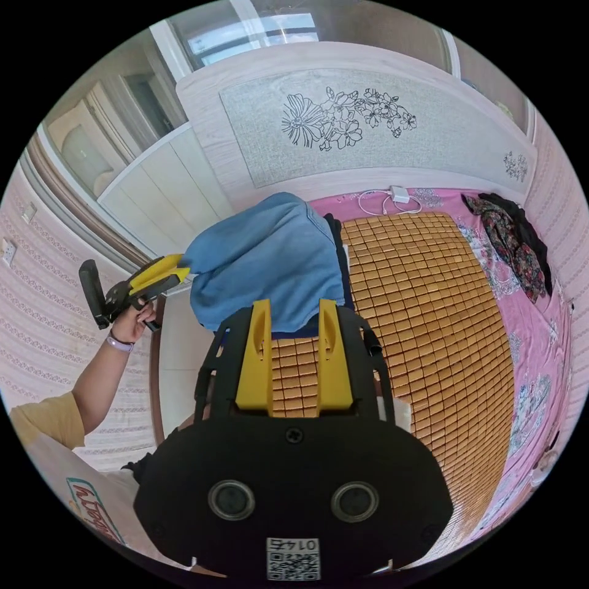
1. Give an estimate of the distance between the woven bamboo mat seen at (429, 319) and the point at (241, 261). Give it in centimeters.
55.1 centimetres
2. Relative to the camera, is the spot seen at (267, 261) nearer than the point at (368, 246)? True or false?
True
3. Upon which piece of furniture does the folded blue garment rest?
On the bed.
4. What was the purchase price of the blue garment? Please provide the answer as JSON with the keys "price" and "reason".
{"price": null, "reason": "The price cannot be determined from the photo."}
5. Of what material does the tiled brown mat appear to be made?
The mat appears to be made of small pieces of bamboo or wood.
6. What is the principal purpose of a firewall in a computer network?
A firewall monitors network traffic and blocks connections that its security rules do not permit.
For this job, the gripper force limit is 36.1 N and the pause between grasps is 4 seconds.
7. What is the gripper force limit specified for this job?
The specified gripper force limit is 36.1 N.
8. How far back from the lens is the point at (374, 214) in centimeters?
62.1 centimetres
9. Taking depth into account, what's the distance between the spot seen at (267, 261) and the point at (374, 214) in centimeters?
57.2 centimetres
